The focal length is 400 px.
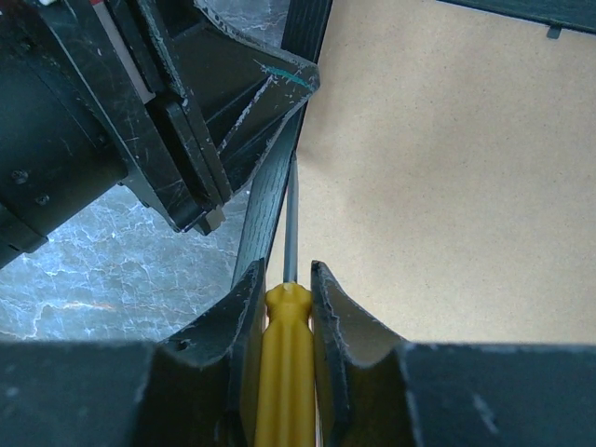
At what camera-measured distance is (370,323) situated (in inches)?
3.47

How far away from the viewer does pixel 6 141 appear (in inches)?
3.90

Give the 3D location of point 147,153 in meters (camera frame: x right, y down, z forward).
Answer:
(-0.043, -0.020, 0.115)

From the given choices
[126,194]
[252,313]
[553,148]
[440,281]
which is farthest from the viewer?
[126,194]

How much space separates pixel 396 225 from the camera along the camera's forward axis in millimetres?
216

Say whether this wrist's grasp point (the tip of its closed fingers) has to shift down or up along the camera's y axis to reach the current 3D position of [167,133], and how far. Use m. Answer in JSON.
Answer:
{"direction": "up", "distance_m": 0.045}

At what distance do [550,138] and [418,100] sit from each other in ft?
0.199

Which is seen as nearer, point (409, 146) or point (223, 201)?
point (223, 201)

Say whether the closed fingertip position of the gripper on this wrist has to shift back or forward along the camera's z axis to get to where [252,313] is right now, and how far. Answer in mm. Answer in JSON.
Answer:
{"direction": "back", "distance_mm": 55}

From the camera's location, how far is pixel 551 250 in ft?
0.640

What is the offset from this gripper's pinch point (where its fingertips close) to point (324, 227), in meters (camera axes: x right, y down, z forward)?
(0.019, -0.015, 0.080)

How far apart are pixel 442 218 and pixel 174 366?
189mm

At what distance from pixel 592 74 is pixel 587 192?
2.01 inches

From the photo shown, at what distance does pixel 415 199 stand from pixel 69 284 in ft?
0.913

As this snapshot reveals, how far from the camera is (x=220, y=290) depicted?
0.281 m

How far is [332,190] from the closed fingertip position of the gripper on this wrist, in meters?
0.084

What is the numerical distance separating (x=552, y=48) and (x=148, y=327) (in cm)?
30.8

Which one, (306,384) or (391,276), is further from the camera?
(391,276)

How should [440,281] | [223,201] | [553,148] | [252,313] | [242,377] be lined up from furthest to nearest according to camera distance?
[440,281] → [553,148] → [223,201] → [252,313] → [242,377]

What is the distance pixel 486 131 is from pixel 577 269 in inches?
3.17

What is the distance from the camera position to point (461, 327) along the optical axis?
0.221 m

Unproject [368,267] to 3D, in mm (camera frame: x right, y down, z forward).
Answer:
(40, 25, 228)

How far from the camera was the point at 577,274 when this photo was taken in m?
0.195

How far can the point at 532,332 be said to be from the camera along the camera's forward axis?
211 millimetres

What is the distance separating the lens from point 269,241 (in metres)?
0.247

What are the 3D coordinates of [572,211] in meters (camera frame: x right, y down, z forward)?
(0.127, -0.005, 0.187)

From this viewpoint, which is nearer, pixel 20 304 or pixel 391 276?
pixel 391 276
